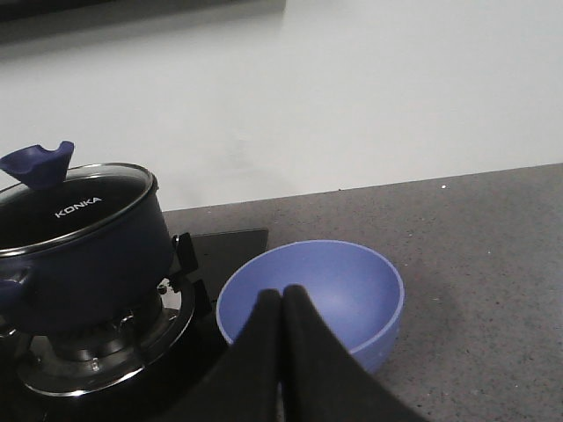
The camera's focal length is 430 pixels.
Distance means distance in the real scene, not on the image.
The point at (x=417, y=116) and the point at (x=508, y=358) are thirty-seven centimetres apart.
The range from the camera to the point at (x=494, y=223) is fifty-two centimetres.
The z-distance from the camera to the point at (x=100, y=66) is sixty-one centimetres.
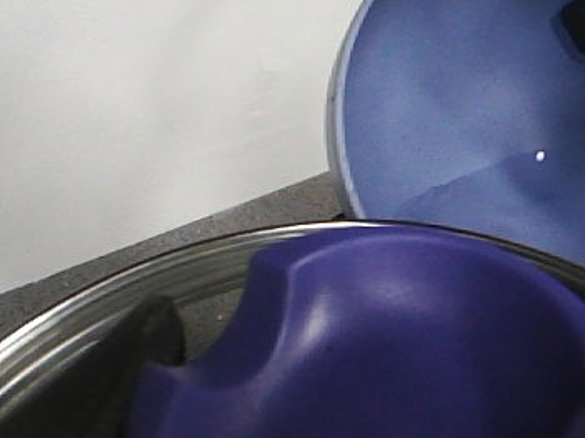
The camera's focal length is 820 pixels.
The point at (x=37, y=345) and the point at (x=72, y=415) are seven centimetres apart.
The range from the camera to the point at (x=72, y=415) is eight centimetres.
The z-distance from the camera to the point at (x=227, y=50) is forty-nine centimetres.
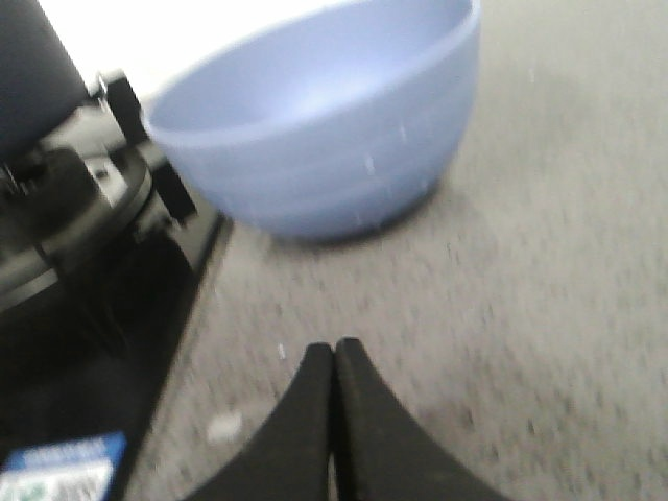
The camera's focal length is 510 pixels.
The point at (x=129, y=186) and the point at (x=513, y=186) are twenty-four centimetres apart.
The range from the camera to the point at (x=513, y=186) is twenty-three centimetres.
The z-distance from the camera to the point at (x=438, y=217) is twenty-three centimetres.
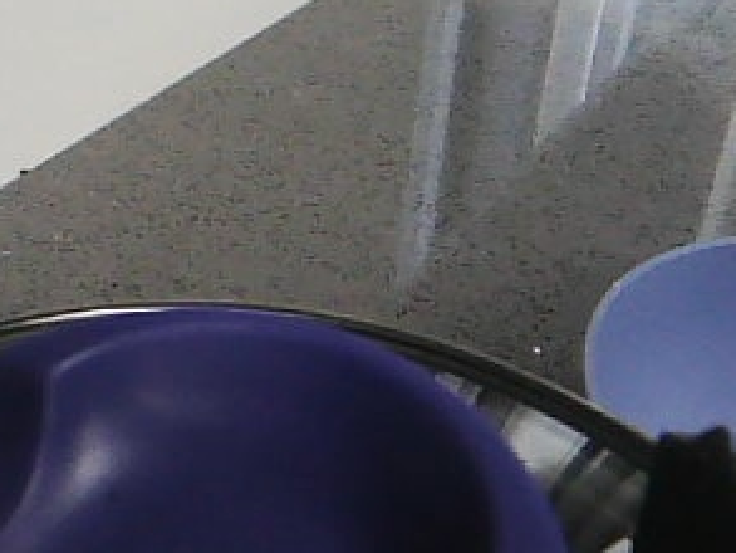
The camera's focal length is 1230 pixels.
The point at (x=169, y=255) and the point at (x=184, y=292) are two centimetres apart.
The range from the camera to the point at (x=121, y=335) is twelve centimetres.
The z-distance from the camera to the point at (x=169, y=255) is forty-five centimetres.
